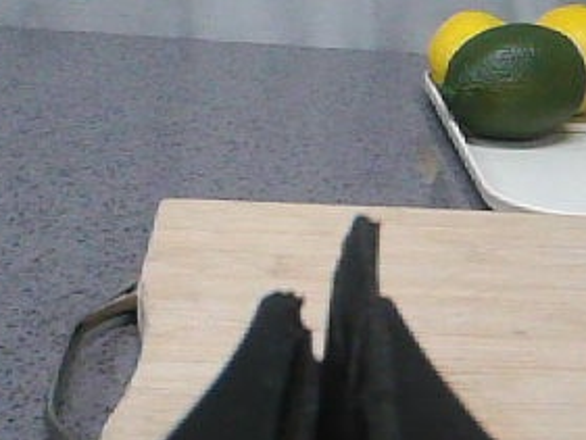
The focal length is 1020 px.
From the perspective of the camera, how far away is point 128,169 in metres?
0.497

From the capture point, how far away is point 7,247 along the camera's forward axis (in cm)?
40.5

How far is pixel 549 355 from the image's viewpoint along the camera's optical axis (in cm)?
31.9

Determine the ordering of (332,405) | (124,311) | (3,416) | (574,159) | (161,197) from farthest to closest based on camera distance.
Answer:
(574,159), (161,197), (124,311), (3,416), (332,405)

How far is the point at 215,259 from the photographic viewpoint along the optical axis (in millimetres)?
369

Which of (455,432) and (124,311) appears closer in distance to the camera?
(455,432)

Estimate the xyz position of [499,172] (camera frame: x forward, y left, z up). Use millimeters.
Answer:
(523, -106, 25)

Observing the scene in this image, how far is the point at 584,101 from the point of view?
23.90 inches

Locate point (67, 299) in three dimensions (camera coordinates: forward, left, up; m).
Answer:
(0.367, 0.079, -0.027)

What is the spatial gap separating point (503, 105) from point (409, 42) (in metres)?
0.255

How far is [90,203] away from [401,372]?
36.9 centimetres

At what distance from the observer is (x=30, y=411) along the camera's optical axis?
11.91 inches

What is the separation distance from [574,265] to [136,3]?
47.2cm

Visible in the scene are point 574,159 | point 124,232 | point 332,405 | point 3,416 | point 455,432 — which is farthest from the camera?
point 574,159

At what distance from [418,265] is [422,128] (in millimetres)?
229

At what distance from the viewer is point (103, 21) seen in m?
0.763

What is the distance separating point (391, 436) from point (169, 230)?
0.308m

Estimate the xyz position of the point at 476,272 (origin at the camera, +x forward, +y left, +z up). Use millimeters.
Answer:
(373, -67, -19)

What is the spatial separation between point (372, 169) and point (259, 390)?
425 mm

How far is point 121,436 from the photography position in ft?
0.880

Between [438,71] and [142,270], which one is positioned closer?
[142,270]

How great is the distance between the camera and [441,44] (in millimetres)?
630

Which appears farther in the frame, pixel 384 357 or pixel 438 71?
pixel 438 71
